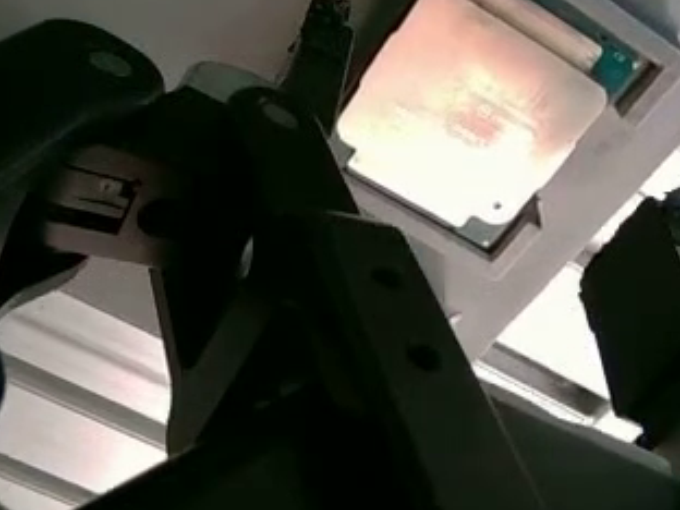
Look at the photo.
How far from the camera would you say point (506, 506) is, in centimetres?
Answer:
6.8 cm
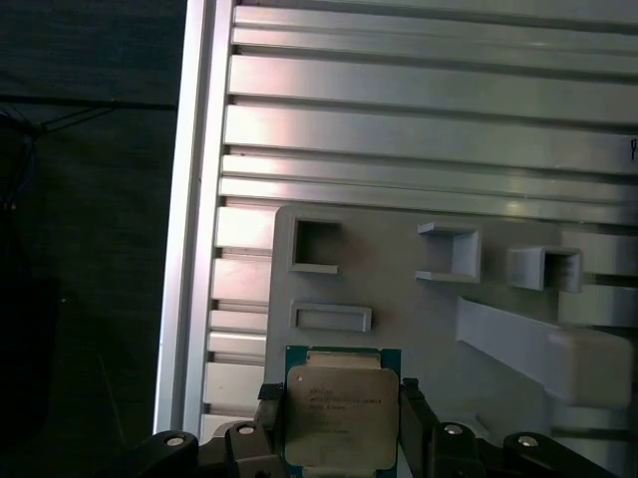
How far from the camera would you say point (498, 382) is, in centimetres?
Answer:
29.6 cm
